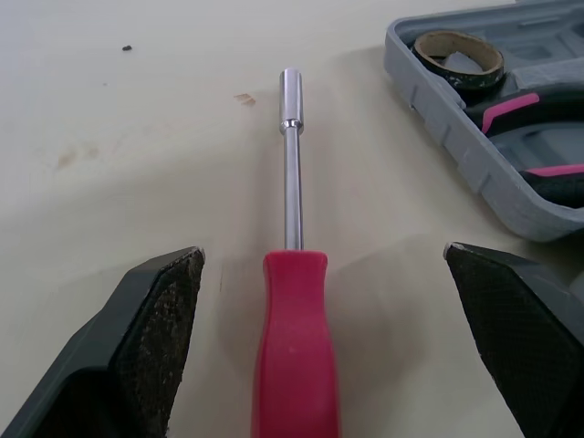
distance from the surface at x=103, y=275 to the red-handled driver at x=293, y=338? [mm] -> 66 millimeters
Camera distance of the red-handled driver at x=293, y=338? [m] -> 0.088 meters
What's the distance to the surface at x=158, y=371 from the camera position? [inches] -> 2.7 inches
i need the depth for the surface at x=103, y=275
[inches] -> 4.5 inches
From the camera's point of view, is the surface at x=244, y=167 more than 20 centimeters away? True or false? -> false
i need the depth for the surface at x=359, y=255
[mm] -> 120 millimeters
